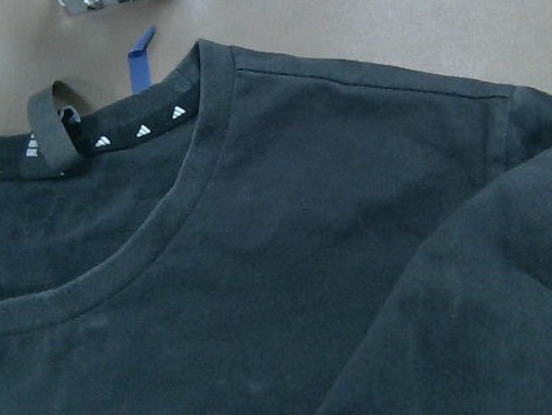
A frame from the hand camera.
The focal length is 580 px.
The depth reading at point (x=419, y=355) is twenty-three centimetres.
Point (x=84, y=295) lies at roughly twenty-six centimetres from the camera.
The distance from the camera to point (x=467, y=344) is twenty-two centimetres.
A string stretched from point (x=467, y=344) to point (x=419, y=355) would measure two centimetres.
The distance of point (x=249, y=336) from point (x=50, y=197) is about twelve centimetres.
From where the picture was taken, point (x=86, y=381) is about twenty-five centimetres away.
